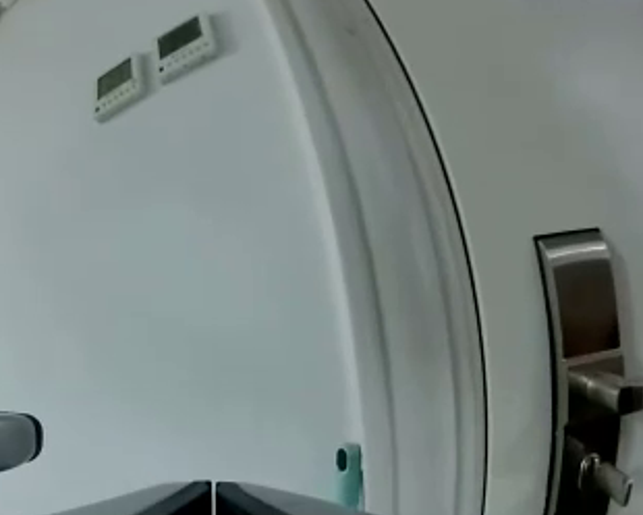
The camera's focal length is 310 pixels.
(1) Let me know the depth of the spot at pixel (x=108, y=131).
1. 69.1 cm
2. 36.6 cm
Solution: 2
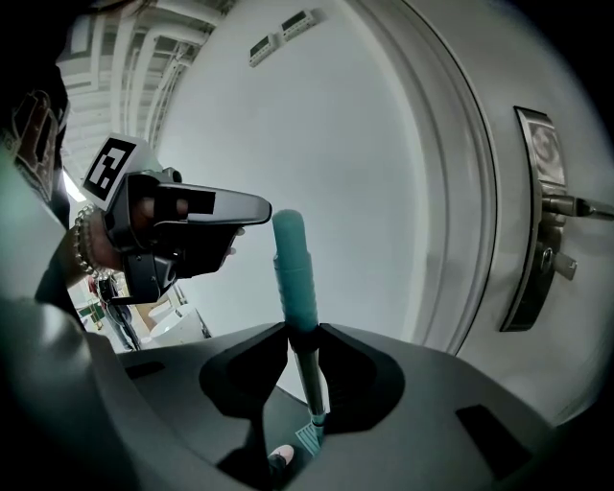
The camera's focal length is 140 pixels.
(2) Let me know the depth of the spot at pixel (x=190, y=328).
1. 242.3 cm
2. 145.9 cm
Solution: 2
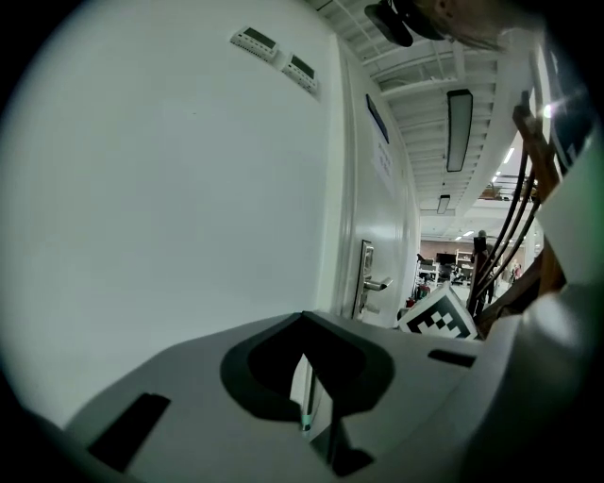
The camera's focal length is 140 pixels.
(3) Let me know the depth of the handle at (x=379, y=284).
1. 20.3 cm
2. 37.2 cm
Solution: 2
